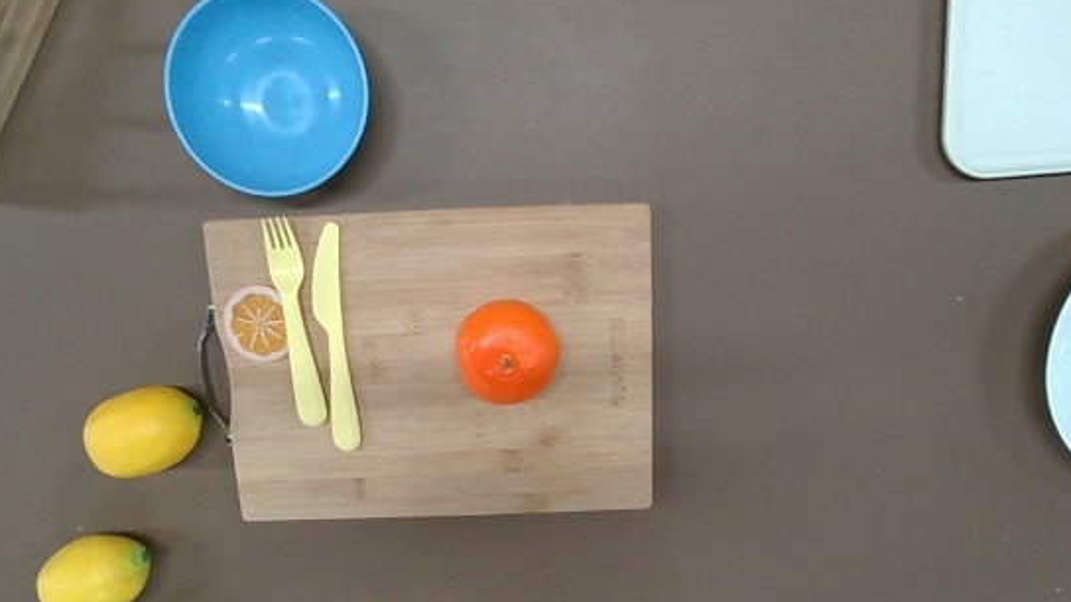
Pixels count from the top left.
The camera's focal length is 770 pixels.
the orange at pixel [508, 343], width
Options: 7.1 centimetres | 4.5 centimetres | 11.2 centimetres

7.1 centimetres

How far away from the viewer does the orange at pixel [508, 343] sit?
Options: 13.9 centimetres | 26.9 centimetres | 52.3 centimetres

52.3 centimetres

